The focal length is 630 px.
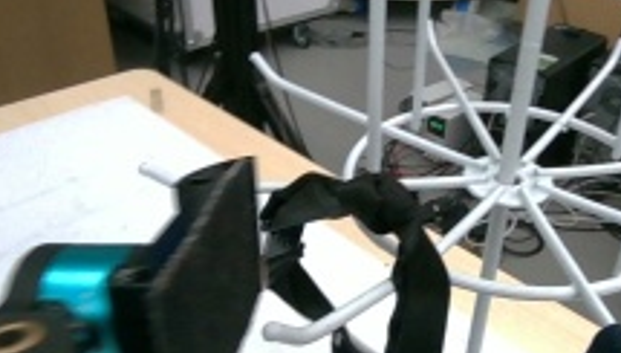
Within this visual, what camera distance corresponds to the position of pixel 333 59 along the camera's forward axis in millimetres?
2551

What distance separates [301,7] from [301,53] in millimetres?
192

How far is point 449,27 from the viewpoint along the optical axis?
2.683 metres

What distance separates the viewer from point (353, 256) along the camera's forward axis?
47.5 centimetres

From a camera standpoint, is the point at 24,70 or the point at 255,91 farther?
the point at 24,70

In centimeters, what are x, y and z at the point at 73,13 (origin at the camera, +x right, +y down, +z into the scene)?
(-71.7, -50.3, 203.9)

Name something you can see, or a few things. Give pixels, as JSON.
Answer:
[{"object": "black strap", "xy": [408, 308]}]

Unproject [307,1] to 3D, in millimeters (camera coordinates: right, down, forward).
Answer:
(-2, -722, 2619)

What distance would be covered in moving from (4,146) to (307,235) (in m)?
0.320

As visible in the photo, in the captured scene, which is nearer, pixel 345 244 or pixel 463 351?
pixel 463 351

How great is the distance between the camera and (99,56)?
2.145 m

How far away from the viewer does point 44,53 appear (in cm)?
203.4

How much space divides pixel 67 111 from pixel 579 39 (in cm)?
140.2

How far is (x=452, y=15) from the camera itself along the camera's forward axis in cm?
274.4

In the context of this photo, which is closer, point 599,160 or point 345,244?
point 345,244

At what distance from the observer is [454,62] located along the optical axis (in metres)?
2.499

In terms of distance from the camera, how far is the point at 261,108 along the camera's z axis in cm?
163.8

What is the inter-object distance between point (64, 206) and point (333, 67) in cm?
201.1
